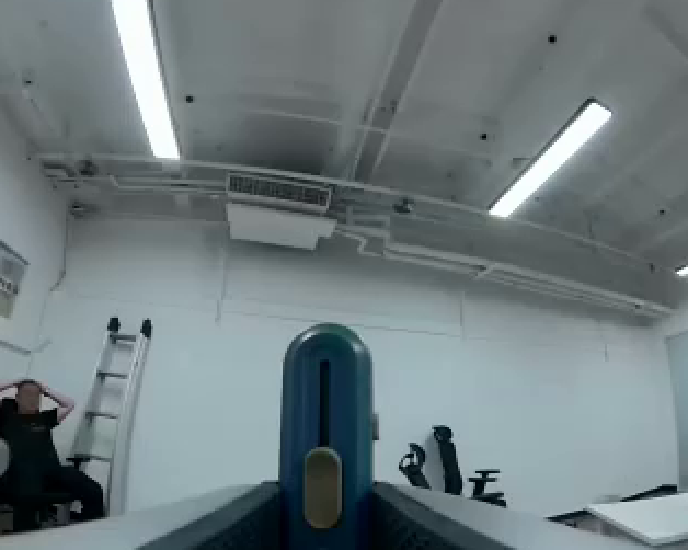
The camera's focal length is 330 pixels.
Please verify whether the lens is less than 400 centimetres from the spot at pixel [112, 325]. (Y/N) N.
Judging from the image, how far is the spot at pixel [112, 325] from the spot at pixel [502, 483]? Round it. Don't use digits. Eight hundred forty-four centimetres.
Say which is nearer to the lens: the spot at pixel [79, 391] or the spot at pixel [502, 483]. The spot at pixel [79, 391].
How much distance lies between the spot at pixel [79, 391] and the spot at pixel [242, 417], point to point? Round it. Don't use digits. Three hundred nineteen centimetres.
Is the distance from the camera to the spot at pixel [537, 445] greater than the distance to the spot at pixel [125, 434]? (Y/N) Y.
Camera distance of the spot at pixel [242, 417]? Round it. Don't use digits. Five hundred forty-three centimetres.
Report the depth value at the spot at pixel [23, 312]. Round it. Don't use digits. Four hundred seventy-five centimetres.
